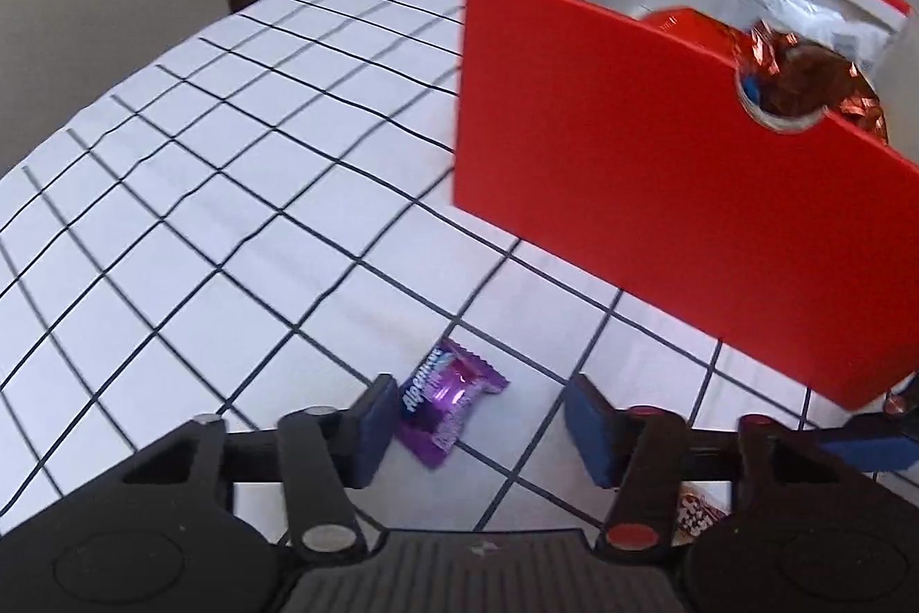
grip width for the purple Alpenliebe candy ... 2.2 cm
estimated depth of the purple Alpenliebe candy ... 16.1 cm
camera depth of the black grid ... 18.6 cm
